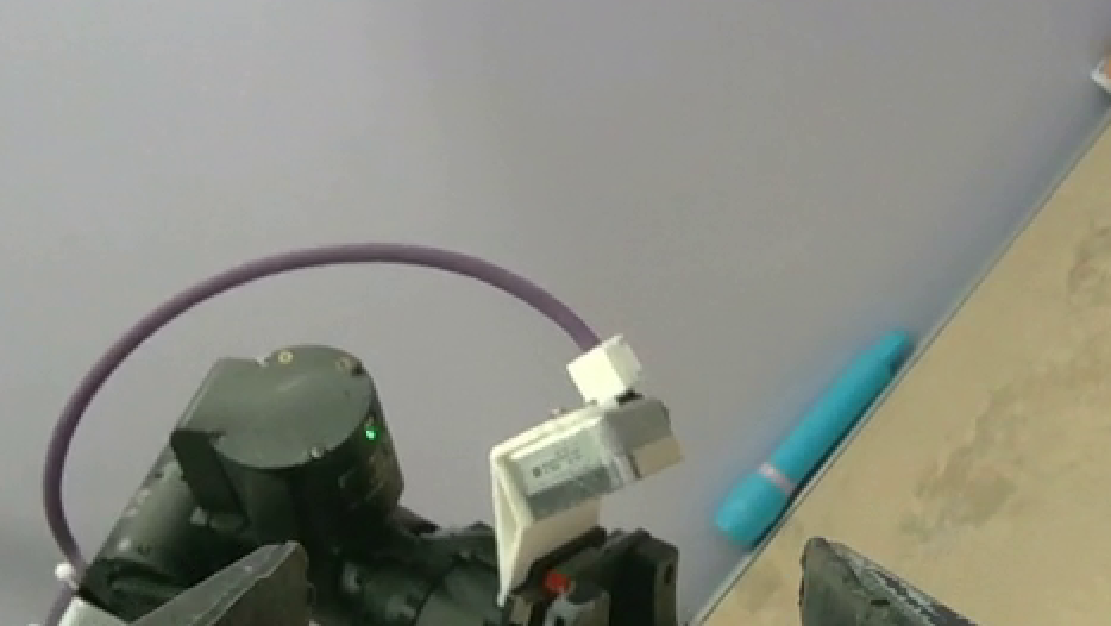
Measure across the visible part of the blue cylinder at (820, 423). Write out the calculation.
Real size: about 23.2 cm
Edges: (728, 537), (897, 331)
Size in the image = sqrt((897 - 728)^2 + (537 - 331)^2) = 266 px
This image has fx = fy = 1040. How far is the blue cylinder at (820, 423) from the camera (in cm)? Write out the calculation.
Depth = focal length * real size / size in the image = 1040 * 23.2 / 266 = 90.7 cm
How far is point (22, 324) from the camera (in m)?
0.734
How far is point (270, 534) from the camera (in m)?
0.359
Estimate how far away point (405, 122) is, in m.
0.763
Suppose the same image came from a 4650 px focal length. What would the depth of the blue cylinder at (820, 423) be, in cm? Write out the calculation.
Depth = focal length * real size / size in the image = 4650 * 23.2 / 266 = 405.6 cm
